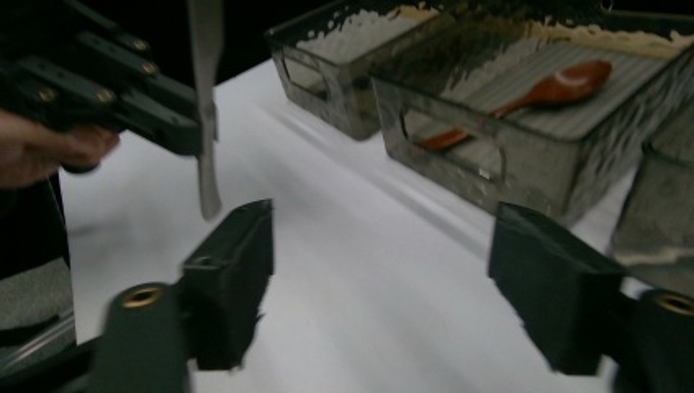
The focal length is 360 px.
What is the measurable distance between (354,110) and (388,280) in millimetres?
156

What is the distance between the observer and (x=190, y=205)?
32.3cm

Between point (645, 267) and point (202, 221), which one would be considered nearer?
point (645, 267)

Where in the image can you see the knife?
(205, 49)

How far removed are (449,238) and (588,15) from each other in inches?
11.52

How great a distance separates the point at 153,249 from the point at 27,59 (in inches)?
6.41

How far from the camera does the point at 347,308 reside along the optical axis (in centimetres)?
21.1

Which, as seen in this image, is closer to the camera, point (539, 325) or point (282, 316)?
point (539, 325)

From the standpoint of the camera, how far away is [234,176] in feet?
1.12

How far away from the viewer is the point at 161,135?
0.18 meters

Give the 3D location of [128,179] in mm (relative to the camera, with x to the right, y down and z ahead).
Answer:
(-238, -19, 386)

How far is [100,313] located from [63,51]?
0.18m

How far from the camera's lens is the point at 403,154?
280mm

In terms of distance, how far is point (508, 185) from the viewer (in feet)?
0.67

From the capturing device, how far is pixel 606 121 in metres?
0.16

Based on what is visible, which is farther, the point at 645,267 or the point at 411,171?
the point at 411,171

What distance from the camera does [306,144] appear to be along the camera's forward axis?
13.73 inches

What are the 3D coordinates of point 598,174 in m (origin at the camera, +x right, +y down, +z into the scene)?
(0.137, -0.012, 0.192)
